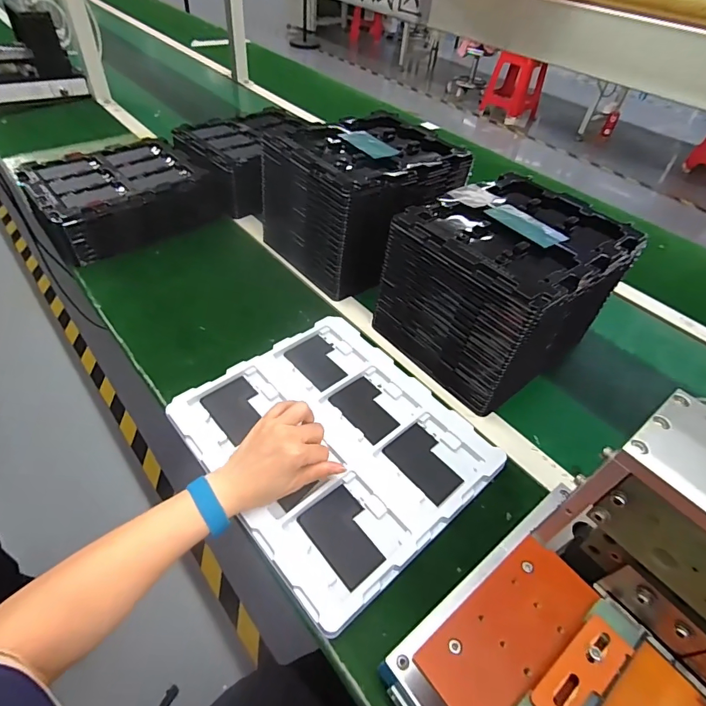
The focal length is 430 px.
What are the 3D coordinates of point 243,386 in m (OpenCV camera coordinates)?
(-0.144, 0.045, 0.557)

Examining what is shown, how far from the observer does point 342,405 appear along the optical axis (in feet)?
1.81

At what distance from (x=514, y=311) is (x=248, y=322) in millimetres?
382

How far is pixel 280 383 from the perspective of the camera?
0.56m

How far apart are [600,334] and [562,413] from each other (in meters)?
0.22

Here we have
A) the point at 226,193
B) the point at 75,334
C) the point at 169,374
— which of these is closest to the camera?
the point at 169,374

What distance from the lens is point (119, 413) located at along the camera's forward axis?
135.8 cm

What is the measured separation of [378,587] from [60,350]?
1473mm

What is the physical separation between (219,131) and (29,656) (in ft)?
2.91

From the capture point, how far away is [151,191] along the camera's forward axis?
73.0 cm

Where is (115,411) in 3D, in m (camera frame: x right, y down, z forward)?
(-0.766, 0.190, 1.358)

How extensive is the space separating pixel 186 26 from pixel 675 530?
2130 millimetres

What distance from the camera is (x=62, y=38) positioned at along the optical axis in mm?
1096

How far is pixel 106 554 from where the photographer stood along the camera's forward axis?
367 millimetres

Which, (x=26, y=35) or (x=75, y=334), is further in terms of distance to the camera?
(x=75, y=334)

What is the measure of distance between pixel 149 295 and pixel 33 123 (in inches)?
30.65

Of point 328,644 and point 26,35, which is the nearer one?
point 328,644

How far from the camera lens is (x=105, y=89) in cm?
117.0

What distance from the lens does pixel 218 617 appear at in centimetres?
99.5

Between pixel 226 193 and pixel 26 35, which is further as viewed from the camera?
pixel 26 35

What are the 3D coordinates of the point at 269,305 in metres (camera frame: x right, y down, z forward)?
(-0.134, -0.075, 0.682)

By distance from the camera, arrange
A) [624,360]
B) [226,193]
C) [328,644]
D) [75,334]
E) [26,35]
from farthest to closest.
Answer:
1. [75,334]
2. [26,35]
3. [226,193]
4. [624,360]
5. [328,644]

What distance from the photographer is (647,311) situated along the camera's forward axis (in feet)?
2.44
